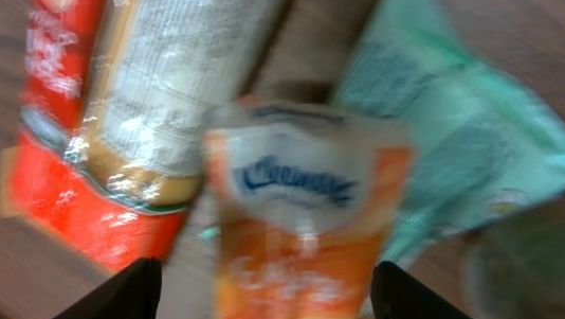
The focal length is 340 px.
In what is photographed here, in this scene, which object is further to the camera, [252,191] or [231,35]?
[231,35]

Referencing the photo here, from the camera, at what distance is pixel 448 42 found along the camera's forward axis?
3.92 inches

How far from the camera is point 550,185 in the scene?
0.341 ft

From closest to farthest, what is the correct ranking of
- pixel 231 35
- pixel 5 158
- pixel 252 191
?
pixel 252 191
pixel 231 35
pixel 5 158

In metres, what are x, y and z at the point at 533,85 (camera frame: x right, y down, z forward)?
(0.086, -0.025, 0.120)

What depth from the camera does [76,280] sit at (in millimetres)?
206

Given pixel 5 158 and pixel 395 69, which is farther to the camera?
pixel 5 158

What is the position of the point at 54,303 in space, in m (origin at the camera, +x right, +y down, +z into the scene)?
(-0.149, 0.094, 0.218)

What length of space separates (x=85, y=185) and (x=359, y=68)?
0.116 metres

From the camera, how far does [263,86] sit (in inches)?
5.50

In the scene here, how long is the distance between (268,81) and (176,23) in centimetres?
4.5

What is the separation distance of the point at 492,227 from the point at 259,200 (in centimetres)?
9.5

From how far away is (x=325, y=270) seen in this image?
9.2 centimetres

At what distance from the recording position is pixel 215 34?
108 millimetres

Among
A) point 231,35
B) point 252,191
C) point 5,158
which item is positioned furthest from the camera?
point 5,158

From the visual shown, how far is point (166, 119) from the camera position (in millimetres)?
119

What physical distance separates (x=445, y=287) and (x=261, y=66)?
0.401 feet

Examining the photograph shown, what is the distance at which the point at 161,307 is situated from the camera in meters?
0.197

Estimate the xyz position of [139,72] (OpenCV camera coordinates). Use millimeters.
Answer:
(-48, -29, 113)

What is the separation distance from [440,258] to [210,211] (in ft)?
0.344

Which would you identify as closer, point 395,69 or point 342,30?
point 395,69

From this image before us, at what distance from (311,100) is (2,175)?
0.154m

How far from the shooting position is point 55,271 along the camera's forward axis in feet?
0.682
